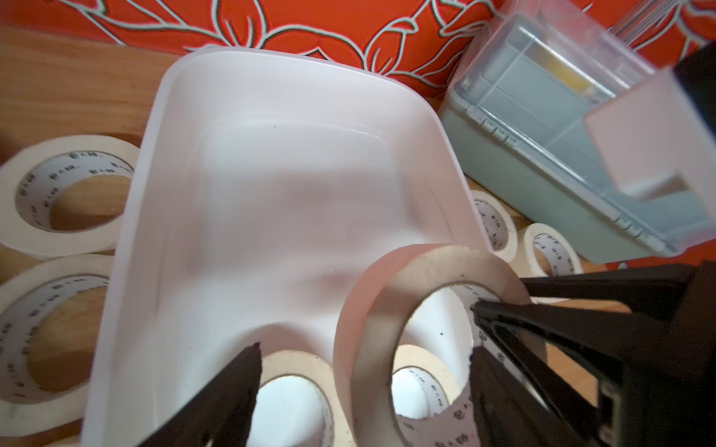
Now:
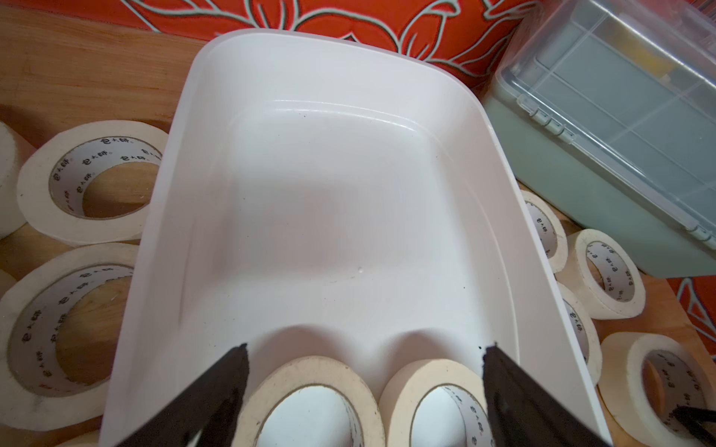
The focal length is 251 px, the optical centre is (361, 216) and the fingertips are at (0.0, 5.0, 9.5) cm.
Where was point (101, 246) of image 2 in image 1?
[72, 258]
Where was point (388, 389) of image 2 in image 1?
[357, 375]
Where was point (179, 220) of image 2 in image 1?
[153, 228]
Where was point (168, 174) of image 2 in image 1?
[141, 185]
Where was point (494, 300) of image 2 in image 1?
[452, 290]
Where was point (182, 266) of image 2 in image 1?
[157, 272]
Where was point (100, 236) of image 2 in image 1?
[70, 248]
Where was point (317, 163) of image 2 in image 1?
[288, 171]
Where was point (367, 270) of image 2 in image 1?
[337, 269]
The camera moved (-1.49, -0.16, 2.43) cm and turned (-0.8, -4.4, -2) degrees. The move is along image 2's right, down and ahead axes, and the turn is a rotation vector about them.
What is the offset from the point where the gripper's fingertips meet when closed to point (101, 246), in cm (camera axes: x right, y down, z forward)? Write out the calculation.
Match in image 1: (72, 258)
Lens distortion: small
Corrected for the turn = (72, 258) rotated by (0.8, 4.4, 2) degrees = (113, 242)
Shift in x = 113 - 101 = 12 px
Pixels from centre = 113 - 361 = -248 px
Depth = (focal length · move right - pixels from centre · move ahead) / shift = (251 · (-1.49) - (-248) · 2.43) / 12 = (-373.99 - (-602.64)) / 12 = 228.65 / 12 = 19.1 cm
Right of the camera = (x - centre x) · depth / focal length = (101 - 361) · 19.1 / 251 = -19.8 cm
Down from the camera = (y - centre y) · depth / focal length = (246 - 216) · 19.1 / 251 = 2.3 cm
From the fingertips = (right, down, depth) - fingertips = (-19.8, 2.3, 19.1) - (0.0, 5.0, 9.5) = (-19.8, -2.7, 9.6) cm
Between the fingers? no
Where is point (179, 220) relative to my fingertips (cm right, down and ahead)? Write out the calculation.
Match in image 1: (153, 228)
Lens distortion: small
Corrected for the turn = (153, 228) rotated by (0.8, 4.4, 2) degrees = (183, 217)
Shift in x = 183 - 179 = 4 px, too small to triangulate
Depth ≈ 18.6 cm
Right of the camera = (x - centre x) · depth / focal length = (179 - 361) · 18.6 / 251 = -13.5 cm
Down from the camera = (y - centre y) · depth / focal length = (220 - 216) · 18.6 / 251 = 0.3 cm
From the fingertips = (right, down, depth) - fingertips = (-13.5, 0.3, 18.6) - (0.0, 5.0, 9.5) = (-13.5, -4.7, 9.1) cm
Between the fingers? no
